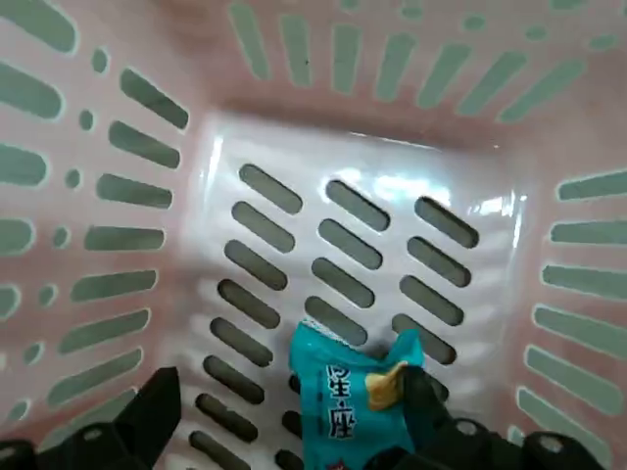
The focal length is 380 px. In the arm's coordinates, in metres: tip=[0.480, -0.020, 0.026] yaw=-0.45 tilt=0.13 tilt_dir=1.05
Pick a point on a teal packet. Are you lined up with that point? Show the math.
Teal packet: at (351, 396)
Where the gripper would land: (294, 364)
Error right in the picture ≈ 0.023 m
Error up in the picture ≈ -0.010 m
Picture right, in the arm's axes = (cos(yaw), sin(yaw)) = (cos(-0.45), sin(-0.45)) = (0.900, -0.435)
Picture up, in the arm's axes = (-sin(yaw), cos(yaw)) = (0.435, 0.900)
Move = error right × picture right + error up × picture up = 0.023 × (0.900, -0.435) + (-0.010) × (0.435, 0.900) = (0.016, -0.019) m
Goal = tip + move = (0.480, -0.020) + (0.016, -0.019) = (0.496, -0.039) m
Distance to move = √(0.016² + (-0.019)²) = 0.025 m
Lined up (within 0.02 m)? 0.025 ≥ 0.02, so no
